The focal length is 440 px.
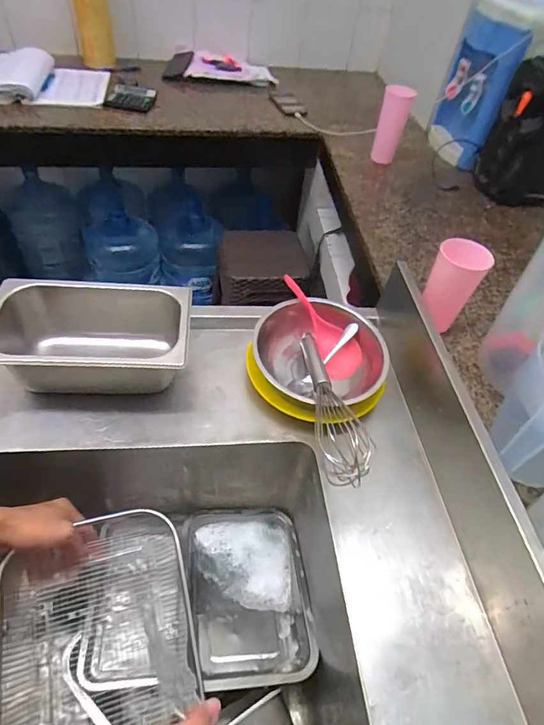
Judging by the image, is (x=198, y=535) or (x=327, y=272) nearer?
(x=198, y=535)

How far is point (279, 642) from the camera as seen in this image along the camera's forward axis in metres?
0.64

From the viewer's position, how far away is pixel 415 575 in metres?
0.51

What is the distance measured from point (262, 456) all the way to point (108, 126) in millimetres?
1092

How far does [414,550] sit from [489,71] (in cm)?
119.9

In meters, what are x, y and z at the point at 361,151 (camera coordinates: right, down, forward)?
(0.264, -0.624, 1.287)

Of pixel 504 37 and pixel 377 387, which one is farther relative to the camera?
pixel 504 37

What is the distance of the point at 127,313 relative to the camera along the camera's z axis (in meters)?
0.67

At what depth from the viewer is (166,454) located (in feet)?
2.01

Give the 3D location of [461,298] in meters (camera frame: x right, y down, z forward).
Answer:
(0.313, -0.106, 0.716)

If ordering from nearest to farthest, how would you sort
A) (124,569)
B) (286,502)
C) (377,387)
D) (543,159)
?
(377,387), (124,569), (286,502), (543,159)

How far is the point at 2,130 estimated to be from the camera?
44.79 inches

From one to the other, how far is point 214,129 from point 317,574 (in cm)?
120.6

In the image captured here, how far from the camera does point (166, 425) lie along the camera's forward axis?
2.007 feet

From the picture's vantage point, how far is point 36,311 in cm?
65.2

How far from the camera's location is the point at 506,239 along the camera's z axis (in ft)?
3.40

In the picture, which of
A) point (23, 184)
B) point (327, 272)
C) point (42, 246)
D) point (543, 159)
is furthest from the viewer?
point (42, 246)

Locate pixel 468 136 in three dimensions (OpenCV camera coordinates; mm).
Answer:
(564, -649, 1250)

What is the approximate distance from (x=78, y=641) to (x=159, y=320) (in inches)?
18.65

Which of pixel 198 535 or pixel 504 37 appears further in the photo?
pixel 504 37

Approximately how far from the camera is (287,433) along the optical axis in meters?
0.62

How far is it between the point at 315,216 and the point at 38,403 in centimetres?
117.4

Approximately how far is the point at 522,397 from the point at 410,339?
0.853 ft
